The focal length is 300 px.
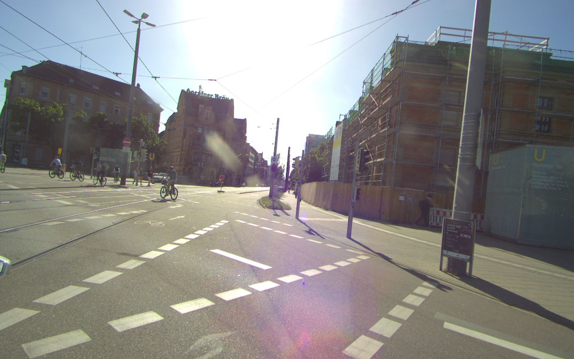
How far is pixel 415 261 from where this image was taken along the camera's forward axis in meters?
7.97

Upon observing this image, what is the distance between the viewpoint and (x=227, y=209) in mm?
15570

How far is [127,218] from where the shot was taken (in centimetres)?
871

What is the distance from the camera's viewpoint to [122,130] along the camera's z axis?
2109 inches

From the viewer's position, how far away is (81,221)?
7.46 m

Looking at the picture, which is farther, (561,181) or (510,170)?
(510,170)

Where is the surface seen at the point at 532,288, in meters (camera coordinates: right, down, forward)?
(5.26, 2.09, 6.36)

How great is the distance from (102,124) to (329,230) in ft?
190

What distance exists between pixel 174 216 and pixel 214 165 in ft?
235

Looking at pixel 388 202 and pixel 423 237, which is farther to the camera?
pixel 388 202

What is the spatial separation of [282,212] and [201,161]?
51.7 meters

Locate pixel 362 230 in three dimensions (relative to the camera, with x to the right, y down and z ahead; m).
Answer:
(3.21, 1.80, 12.80)

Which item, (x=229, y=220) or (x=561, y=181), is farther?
(x=561, y=181)

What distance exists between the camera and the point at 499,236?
13.9 meters

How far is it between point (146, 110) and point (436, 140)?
63.4m

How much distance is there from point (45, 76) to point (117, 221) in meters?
63.6

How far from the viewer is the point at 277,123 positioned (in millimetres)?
27295

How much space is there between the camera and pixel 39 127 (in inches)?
1825

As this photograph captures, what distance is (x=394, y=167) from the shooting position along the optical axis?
841 inches

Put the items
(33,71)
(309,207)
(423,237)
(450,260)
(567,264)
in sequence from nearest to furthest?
(450,260) → (567,264) → (423,237) → (309,207) → (33,71)

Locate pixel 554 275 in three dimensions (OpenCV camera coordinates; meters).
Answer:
(6.95, 2.20, 7.70)

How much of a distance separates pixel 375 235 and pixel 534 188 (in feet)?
23.8

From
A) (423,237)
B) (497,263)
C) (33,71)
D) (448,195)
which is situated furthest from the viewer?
(33,71)
